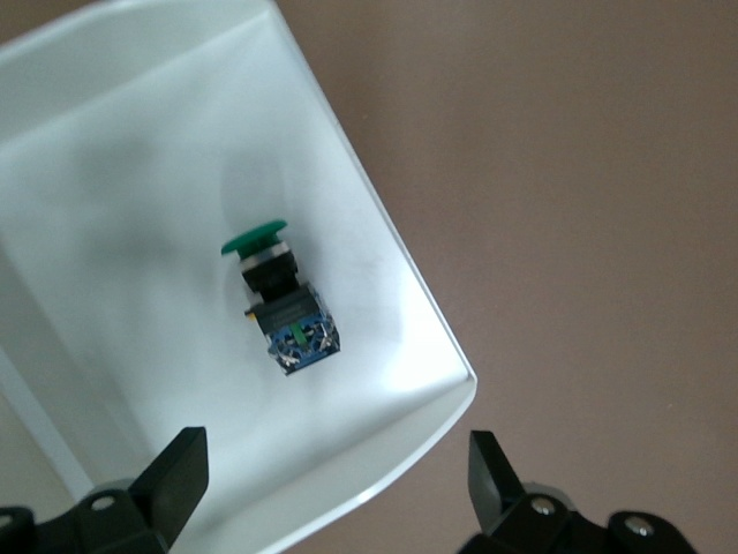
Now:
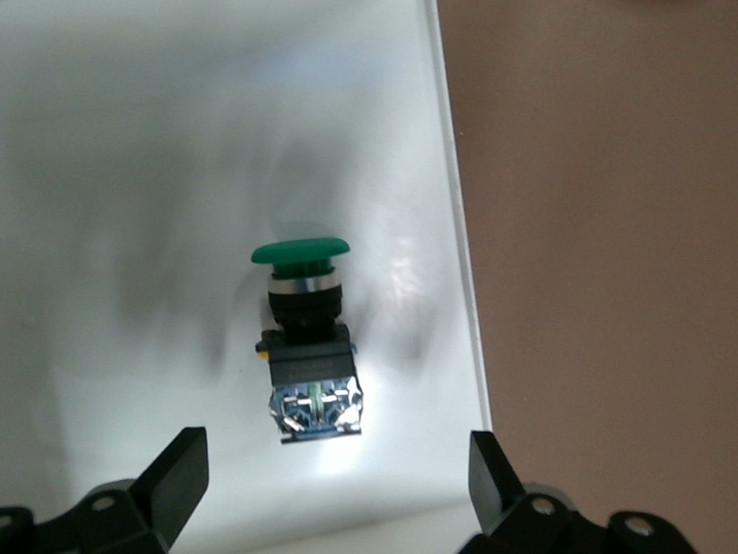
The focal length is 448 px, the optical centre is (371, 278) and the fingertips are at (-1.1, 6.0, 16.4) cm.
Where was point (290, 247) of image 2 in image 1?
[244, 234]
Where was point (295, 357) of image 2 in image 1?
[273, 310]
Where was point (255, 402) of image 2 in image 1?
[265, 362]
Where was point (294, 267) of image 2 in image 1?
[250, 245]
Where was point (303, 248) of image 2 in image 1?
[254, 231]
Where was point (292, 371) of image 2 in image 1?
[274, 320]
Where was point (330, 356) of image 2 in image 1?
[296, 300]
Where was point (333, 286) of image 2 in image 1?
[284, 252]
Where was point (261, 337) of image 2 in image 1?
[249, 308]
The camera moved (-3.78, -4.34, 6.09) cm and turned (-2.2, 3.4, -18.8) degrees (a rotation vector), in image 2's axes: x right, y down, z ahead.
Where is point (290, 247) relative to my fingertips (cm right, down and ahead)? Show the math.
Same point in image 1: (244, 234)
Lens distortion: small
With the camera's turn undone = (244, 234) rotated by (2.2, -3.4, 18.8) degrees = (239, 172)
Shift in y = 172 - 247 = -75 px
Pixels from centre = 172 - 278 = -106 px
Depth = (focal length · move down - pixels from centre · move ahead) / shift = (448 · (-4.34) - (-106) · 6.09) / (-75) = (-1944.32 - (-645.54)) / (-75) = -1298.78 / (-75) = 17.3 cm
Right of the camera = (x - centre x) · depth / focal length = (290 - 371) · 17.3 / 448 = -3.1 cm
Down from the camera = (y - centre y) · depth / focal length = (247 - 278) · 17.3 / 448 = -1.2 cm
Offset = (right, down, depth) - fingertips = (-3.1, -1.2, 17.3) - (-1.1, 6.0, 16.4) = (-2.0, -7.2, 0.9) cm
Between the fingers? no
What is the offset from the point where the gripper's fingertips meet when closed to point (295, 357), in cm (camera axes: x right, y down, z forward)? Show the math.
Same point in image 1: (273, 310)
Lens distortion: small
With the camera's turn undone = (273, 310) rotated by (2.2, -3.4, 18.8) degrees = (243, 255)
Shift in y = 255 - 357 = -102 px
Pixels from centre = 255 - 278 = -23 px
Depth = (focal length · move down - pixels from centre · move ahead) / shift = (448 · (-4.34) - (-23) · 6.09) / (-102) = (-1944.32 - (-140.07)) / (-102) = -1804.25 / (-102) = 17.7 cm
Right of the camera = (x - centre x) · depth / focal length = (295 - 371) · 17.7 / 448 = -3.0 cm
Down from the camera = (y - centre y) · depth / focal length = (357 - 278) · 17.7 / 448 = 3.1 cm
Offset = (right, down, depth) - fingertips = (-3.0, 3.1, 17.7) - (-1.1, 6.0, 16.4) = (-1.9, -2.9, 1.3) cm
Between the fingers? no
